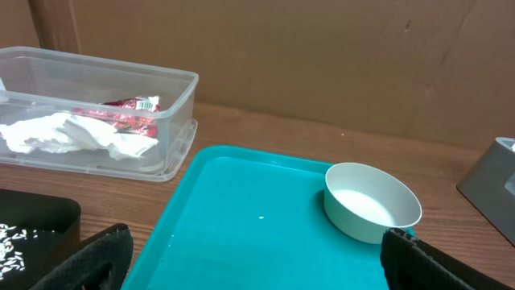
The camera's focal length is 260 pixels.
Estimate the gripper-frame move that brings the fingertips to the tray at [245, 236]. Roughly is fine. Using the gripper's own axes, the move from the fingertips to the tray at [245, 236] is 1 inch to the left, 6 inches down and 6 inches forward.
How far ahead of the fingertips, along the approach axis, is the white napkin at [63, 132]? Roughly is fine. Ignoring sideways offset, the white napkin at [63, 132] is ahead of the fingertips along the gripper's axis by 9 inches.
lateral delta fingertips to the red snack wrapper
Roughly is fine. The side offset from the fingertips to the red snack wrapper works out to 6 inches to the left.
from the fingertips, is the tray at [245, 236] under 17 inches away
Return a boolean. True
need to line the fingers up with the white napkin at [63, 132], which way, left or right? With the gripper as reference, the white napkin at [63, 132] sits to the left.
